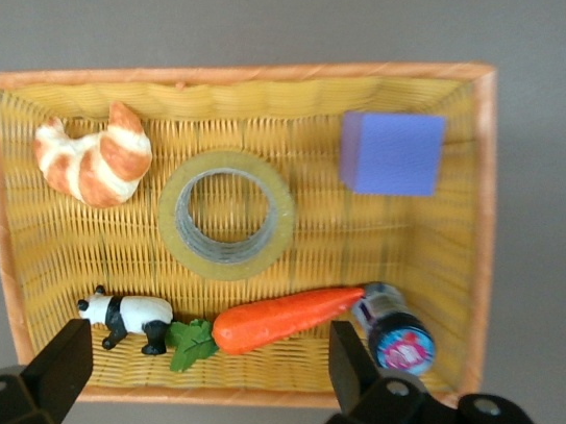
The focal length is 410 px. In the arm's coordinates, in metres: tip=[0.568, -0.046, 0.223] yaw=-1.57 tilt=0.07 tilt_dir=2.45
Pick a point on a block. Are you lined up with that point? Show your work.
Block: pixel (391, 150)
Spot straight below the gripper: (235, 224)
Offset right in the picture ≈ 0.120 m
Offset up in the picture ≈ 0.071 m
Picture right, in the arm's axes = (cos(yaw), sin(yaw)) = (cos(-1.57), sin(-1.57)) = (0.001, -1.000)
Picture up, in the arm's axes = (-sin(yaw), cos(yaw)) = (1.000, 0.001)
Move = offset right × picture right + offset up × picture up = 0.120 × (0.001, -1.000) + 0.071 × (1.000, 0.001) = (0.071, -0.120) m
Goal = tip + move = (0.568, -0.046) + (0.071, -0.120) = (0.639, -0.166) m
Length of the move = √(0.071² + (-0.120)²) = 0.139 m
Lined up (within 0.02 m)? 0.139 ≥ 0.02, so no
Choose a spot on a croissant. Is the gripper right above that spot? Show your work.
Croissant: pixel (99, 167)
Spot straight below the gripper: (235, 224)
Offset right in the picture ≈ -0.108 m
Offset up in the picture ≈ 0.059 m
Picture right, in the arm's axes = (cos(yaw), sin(yaw)) = (cos(-1.57), sin(-1.57)) = (0.001, -1.000)
Picture up, in the arm's axes = (-sin(yaw), cos(yaw)) = (1.000, 0.001)
Move = offset right × picture right + offset up × picture up = -0.108 × (0.001, -1.000) + 0.059 × (1.000, 0.001) = (0.059, 0.108) m
Goal = tip + move = (0.568, -0.046) + (0.059, 0.108) = (0.627, 0.062) m
Length of the move = √(0.059² + 0.108²) = 0.123 m
Lined up (within 0.02 m)? 0.123 ≥ 0.02, so no
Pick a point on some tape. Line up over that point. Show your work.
Tape: pixel (215, 259)
Spot straight below the gripper: (235, 224)
Offset right in the picture ≈ -0.016 m
Offset up in the picture ≈ -0.022 m
Picture right, in the arm's axes = (cos(yaw), sin(yaw)) = (cos(-1.57), sin(-1.57)) = (0.001, -1.000)
Picture up, in the arm's axes = (-sin(yaw), cos(yaw)) = (1.000, 0.001)
Move = offset right × picture right + offset up × picture up = -0.016 × (0.001, -1.000) + (-0.022) × (1.000, 0.001) = (-0.022, 0.016) m
Goal = tip + move = (0.568, -0.046) + (-0.022, 0.016) = (0.546, -0.030) m
Length of the move = √((-0.022)² + 0.016²) = 0.027 m
Lined up already (within 0.02 m)? 0.027 ≥ 0.02, so no
